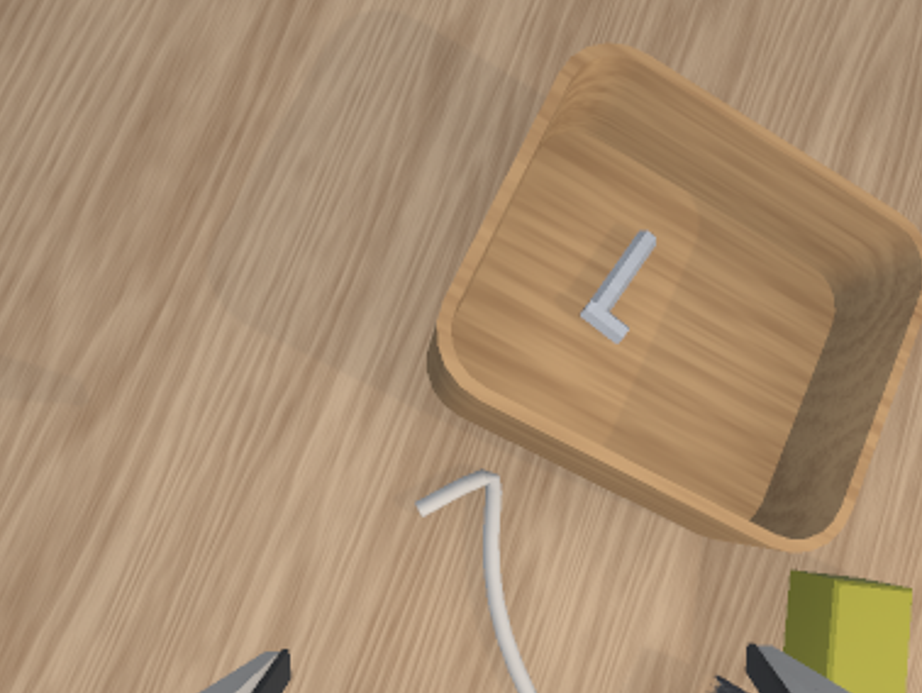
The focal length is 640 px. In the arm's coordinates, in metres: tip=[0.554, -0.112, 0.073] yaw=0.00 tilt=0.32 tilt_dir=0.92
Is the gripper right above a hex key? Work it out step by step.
Hex key: at (618, 286)
Where the gripper would land: (463, 584)
Gap right in the image ≈ 0.052 m
Gap up in the image ≈ 0.100 m
Image right, in the arm's axes = (cos(yaw), sin(yaw)) = (cos(0.00), sin(0.00)) = (1.000, 0.000)
Image up, in the arm's axes = (-sin(yaw), cos(yaw)) = (0.000, 1.000)
Move = gap right × image right + gap up × image up = 0.052 × (1.000, 0.000) + 0.100 × (0.000, 1.000) = (0.052, 0.100) m
New position = tip + move = (0.554, -0.112) + (0.052, 0.100) = (0.606, -0.012) m
Distance to move = √(0.052² + 0.100²) = 0.113 m
Lined up (within 0.02 m)? 0.113 ≥ 0.02, so no
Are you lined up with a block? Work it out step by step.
Block: at (852, 635)
Where the gripper would land: (463, 584)
Gap right in the image ≈ 0.125 m
Gap up in the image ≈ -0.017 m
Image right, in the arm's axes = (cos(yaw), sin(yaw)) = (cos(0.00), sin(0.00)) = (1.000, 0.000)
Image up, in the arm's axes = (-sin(yaw), cos(yaw)) = (0.000, 1.000)
Move = gap right × image right + gap up × image up = 0.125 × (1.000, 0.000) + (-0.017) × (0.000, 1.000) = (0.125, -0.017) m
New position = tip + move = (0.554, -0.112) + (0.125, -0.017) = (0.679, -0.129) m
Distance to move = √(0.125² + (-0.017)²) = 0.126 m
Lined up (within 0.02 m)? 0.126 ≥ 0.02, so no
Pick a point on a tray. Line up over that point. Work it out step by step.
Tray: at (713, 313)
Where the gripper would land: (463, 584)
Gap right in the image ≈ 0.091 m
Gap up in the image ≈ 0.095 m
Image right, in the arm's axes = (cos(yaw), sin(yaw)) = (cos(0.00), sin(0.00)) = (1.000, 0.000)
Image up, in the arm's axes = (-sin(yaw), cos(yaw)) = (0.000, 1.000)
Move = gap right × image right + gap up × image up = 0.091 × (1.000, 0.000) + 0.095 × (0.000, 1.000) = (0.091, 0.095) m
New position = tip + move = (0.554, -0.112) + (0.091, 0.095) = (0.645, -0.017) m
Distance to move = √(0.091² + 0.095²) = 0.132 m
Lined up before moving (within 0.02 m)? 0.132 ≥ 0.02, so no
